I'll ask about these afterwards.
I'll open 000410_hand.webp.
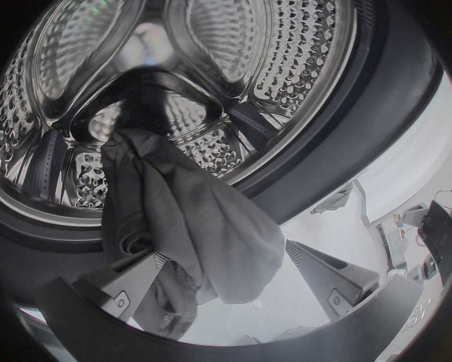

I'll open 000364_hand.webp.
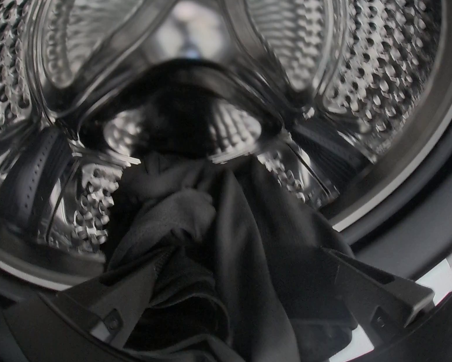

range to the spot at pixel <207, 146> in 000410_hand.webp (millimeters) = 318
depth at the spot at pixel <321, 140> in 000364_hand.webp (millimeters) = 203
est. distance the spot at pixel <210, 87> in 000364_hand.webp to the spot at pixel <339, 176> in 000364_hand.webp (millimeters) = 231
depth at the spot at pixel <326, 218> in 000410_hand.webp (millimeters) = 732
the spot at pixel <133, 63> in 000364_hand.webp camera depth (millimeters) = 139
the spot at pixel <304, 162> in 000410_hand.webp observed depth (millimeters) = 127
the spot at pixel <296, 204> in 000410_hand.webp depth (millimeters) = 129
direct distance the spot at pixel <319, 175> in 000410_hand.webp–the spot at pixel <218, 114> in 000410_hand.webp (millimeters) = 305
